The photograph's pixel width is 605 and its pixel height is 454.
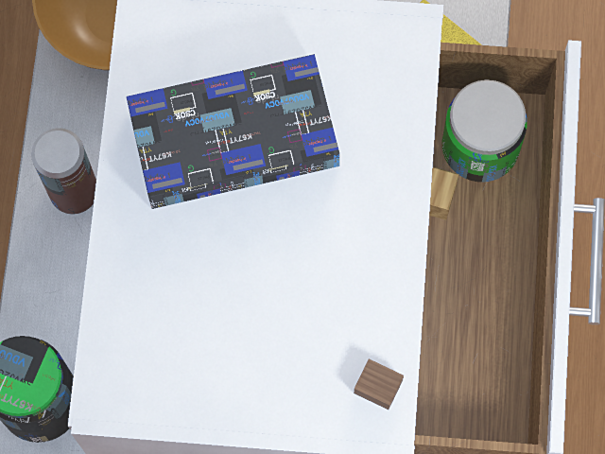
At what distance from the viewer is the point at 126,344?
1693mm

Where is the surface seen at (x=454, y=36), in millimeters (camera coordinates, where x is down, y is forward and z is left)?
(-205, 2059, -163)

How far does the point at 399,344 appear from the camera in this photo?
5.544 feet

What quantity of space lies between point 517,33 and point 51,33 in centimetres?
113.1

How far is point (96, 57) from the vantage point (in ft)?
6.786

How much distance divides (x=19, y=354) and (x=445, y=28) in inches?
22.93

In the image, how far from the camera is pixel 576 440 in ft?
9.260

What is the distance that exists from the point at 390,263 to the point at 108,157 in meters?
0.275

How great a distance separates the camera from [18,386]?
184.6cm

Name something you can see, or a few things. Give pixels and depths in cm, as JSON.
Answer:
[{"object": "jar", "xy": [484, 130], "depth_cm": 179.1}, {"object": "block", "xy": [378, 384], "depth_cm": 165.7}]

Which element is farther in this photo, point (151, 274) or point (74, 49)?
point (74, 49)

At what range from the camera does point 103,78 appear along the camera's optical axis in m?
2.078

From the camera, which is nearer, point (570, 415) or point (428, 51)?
point (428, 51)

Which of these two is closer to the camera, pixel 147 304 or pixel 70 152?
pixel 147 304

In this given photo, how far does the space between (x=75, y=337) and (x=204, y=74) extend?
37.7cm

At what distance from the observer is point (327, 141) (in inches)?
67.09

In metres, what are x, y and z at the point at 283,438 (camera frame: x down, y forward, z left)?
(0.184, 1.668, 0.017)

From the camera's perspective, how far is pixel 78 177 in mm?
1934
